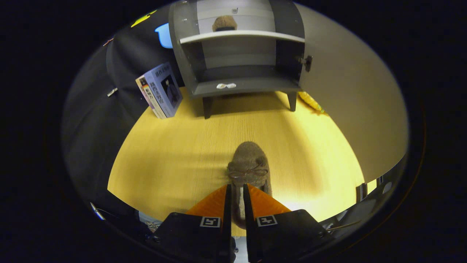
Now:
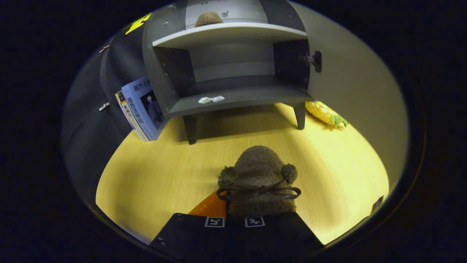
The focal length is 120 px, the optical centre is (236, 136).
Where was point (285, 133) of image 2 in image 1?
[280, 113]
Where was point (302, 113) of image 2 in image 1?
[294, 99]
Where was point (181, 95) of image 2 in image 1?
[199, 80]
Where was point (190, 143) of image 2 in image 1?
[206, 118]
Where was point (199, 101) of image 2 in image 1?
[217, 87]
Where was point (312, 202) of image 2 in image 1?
[297, 164]
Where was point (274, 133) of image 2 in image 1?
[271, 112]
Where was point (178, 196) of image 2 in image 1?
[199, 158]
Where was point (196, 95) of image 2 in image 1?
[211, 81]
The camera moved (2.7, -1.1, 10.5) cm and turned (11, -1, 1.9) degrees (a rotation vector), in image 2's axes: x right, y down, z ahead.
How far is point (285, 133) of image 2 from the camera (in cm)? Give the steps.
Match in image 1: (280, 113)
Lens distortion: too large to triangulate
Estimated depth ≈ 32.4 cm
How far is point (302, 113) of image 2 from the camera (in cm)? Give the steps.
Match in image 1: (294, 99)
Lens distortion: too large to triangulate
Estimated depth ≈ 29.7 cm
